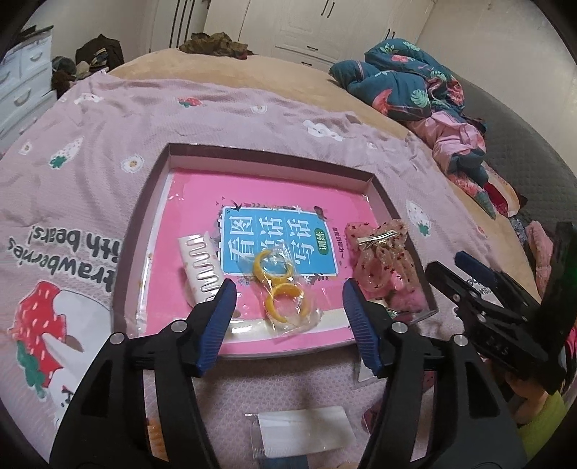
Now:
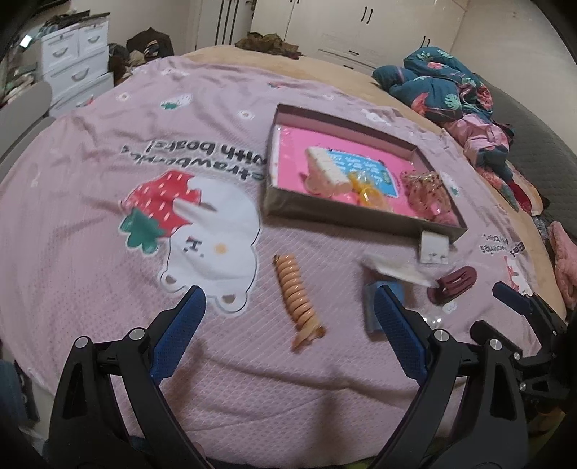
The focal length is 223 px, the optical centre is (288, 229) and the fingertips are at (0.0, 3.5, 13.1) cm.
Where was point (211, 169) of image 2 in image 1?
[75, 277]
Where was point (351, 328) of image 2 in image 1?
out of view
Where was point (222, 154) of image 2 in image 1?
[88, 249]
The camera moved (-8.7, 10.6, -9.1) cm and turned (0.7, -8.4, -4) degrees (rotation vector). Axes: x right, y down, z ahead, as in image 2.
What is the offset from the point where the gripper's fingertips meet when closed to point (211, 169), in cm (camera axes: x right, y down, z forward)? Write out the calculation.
Same point in image 1: (75, 277)
Lens distortion: too large to triangulate
Estimated depth ≈ 24.9 cm
Right of the camera ≈ -9.3 cm
Down from the camera ≈ -7.3 cm
From the fingertips = (right, down, depth) - fingertips = (-9.3, -7.3, 24.9) - (0.0, 3.5, 13.1) = (-9.3, -10.8, 11.8) cm
Between the fingers? no
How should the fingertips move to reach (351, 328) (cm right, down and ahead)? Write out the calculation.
Same point in image 1: out of view, so can't triangulate
Estimated depth ≈ 16.7 cm
Right of the camera ≈ 5.3 cm
Down from the camera ≈ 8.2 cm
From the fingertips = (right, down, depth) - fingertips = (5.3, 8.2, 16.7) - (0.0, 3.5, 13.1) = (5.3, 4.7, 3.6) cm
Between the fingers? no
